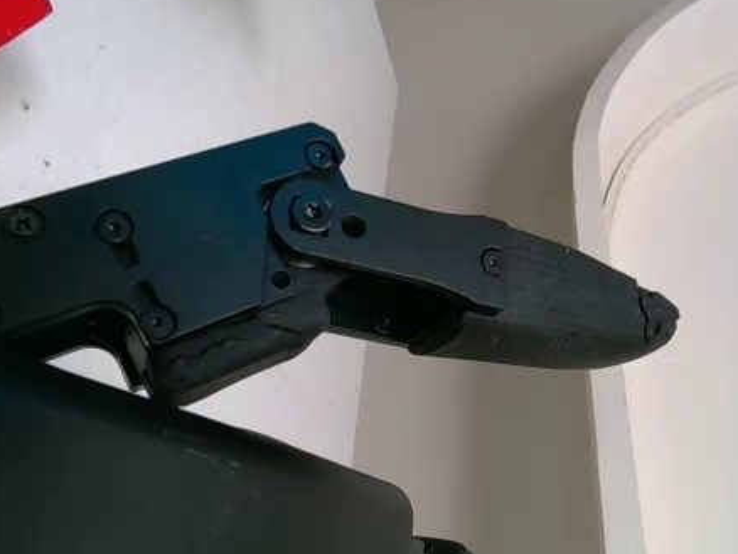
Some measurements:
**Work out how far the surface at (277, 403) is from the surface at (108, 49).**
Around 29.7 cm

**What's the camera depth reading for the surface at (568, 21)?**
Around 119.5 cm

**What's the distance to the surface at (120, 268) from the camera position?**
Around 8.0 cm

